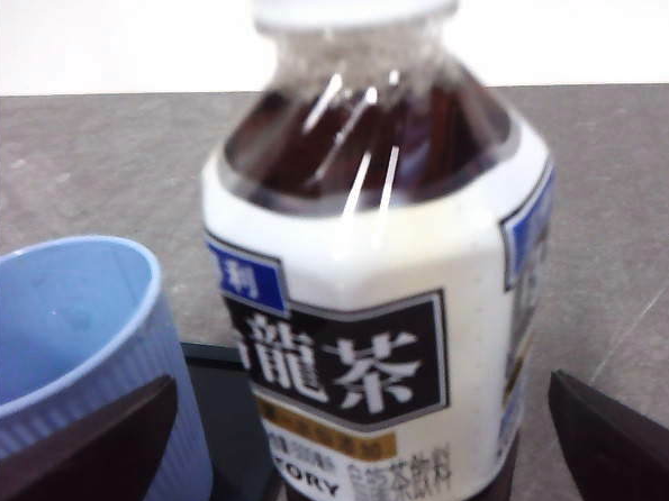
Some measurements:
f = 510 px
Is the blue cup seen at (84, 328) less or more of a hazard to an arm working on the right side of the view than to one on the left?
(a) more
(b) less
b
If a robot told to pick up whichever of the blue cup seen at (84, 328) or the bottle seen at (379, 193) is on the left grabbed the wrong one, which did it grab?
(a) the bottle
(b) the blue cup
a
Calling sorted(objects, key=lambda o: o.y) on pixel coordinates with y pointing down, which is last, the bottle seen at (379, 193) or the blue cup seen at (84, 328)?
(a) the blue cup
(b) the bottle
a
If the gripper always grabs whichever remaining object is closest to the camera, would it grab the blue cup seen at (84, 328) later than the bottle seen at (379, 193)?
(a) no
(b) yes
b
